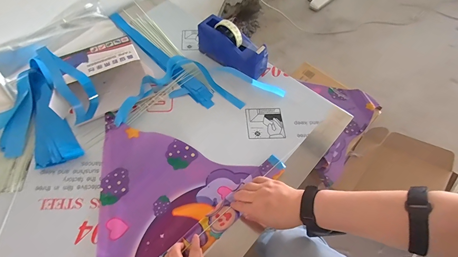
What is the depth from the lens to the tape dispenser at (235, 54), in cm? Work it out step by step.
Edge pixels: (197, 26), (266, 69)
True span across the line of sight: about 22.2 cm
Span in pixels = sqrt((266 - 197)^2 + (69 - 26)^2) = 81 px
Focal length: about 260 px
Distance from the camera = focal length * true span / span in pixels = 260 * 22.2 / 81 = 71.3 cm
